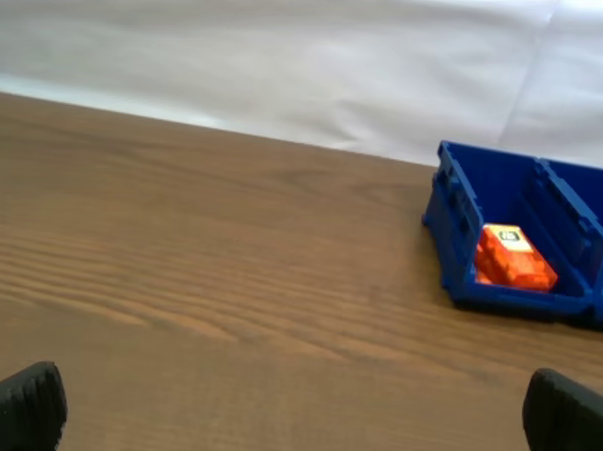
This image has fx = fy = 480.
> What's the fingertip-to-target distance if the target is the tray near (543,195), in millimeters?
415 mm
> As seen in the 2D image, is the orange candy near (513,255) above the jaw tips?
yes
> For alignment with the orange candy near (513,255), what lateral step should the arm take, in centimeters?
right by 16.4 cm
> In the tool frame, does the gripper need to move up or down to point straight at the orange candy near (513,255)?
down
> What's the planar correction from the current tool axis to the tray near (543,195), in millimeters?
right by 214 mm, down by 99 mm
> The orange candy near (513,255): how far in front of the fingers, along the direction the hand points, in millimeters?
264 mm
